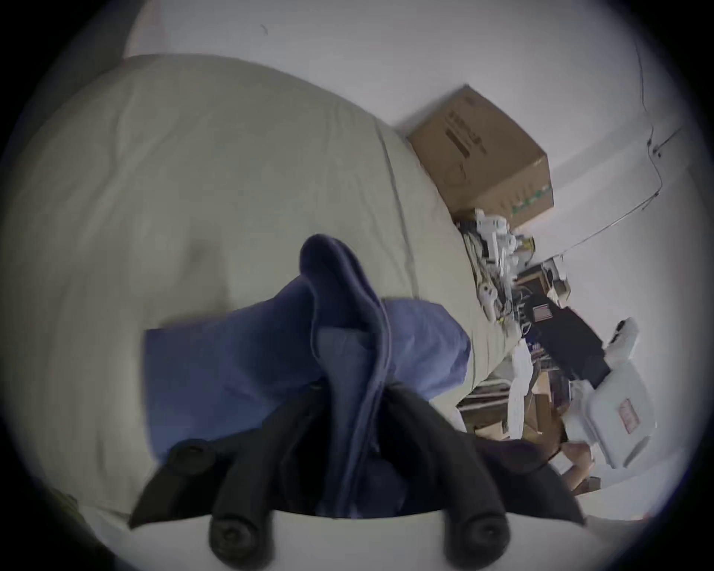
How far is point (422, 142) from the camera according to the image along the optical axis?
90.8cm

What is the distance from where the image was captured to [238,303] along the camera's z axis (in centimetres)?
18.6

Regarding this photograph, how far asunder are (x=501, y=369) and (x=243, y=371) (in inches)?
41.78

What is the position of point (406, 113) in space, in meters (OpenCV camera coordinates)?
(0.259, -0.909, 0.844)

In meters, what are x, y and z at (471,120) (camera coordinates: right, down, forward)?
(0.531, -0.771, 0.684)

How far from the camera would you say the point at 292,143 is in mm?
334

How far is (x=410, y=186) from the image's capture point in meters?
0.603

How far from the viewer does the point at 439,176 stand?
83.6 cm

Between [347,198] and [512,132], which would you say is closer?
[347,198]

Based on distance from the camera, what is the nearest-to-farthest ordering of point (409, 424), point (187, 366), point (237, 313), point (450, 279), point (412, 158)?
point (409, 424) < point (187, 366) < point (237, 313) < point (450, 279) < point (412, 158)

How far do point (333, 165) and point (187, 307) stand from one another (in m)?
0.366

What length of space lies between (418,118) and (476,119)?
1.115 ft

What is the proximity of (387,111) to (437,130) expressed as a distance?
0.891 ft

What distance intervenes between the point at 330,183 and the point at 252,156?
147 millimetres

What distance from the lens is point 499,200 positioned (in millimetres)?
723

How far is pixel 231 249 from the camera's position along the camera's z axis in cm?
20.0

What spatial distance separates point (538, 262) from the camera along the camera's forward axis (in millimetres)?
2139

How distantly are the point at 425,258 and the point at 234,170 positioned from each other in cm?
40.6

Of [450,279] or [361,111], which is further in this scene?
[361,111]

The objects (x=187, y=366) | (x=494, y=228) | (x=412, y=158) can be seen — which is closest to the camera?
(x=187, y=366)

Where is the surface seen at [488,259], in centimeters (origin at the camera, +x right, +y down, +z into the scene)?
(51.7, -10.8, 72.5)

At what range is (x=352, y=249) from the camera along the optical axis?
31.5 cm
